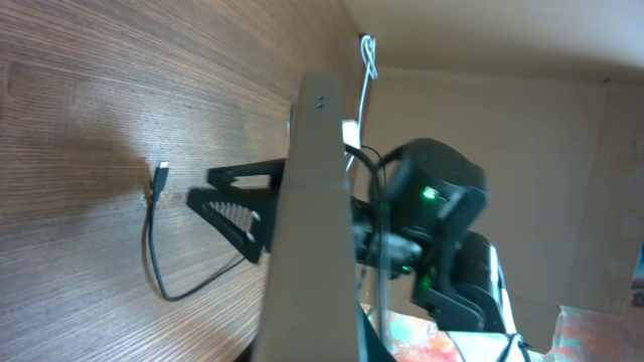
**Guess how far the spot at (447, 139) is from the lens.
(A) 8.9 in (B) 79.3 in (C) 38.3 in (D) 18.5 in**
(C)

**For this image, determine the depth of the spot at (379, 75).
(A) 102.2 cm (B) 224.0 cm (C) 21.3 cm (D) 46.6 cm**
(A)

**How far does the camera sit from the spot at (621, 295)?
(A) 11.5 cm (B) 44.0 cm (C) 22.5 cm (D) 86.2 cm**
(D)

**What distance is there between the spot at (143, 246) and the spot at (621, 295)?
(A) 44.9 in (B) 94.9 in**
(A)

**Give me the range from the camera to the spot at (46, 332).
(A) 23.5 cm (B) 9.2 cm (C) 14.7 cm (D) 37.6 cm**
(A)

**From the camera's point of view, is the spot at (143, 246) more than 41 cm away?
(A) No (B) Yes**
(A)

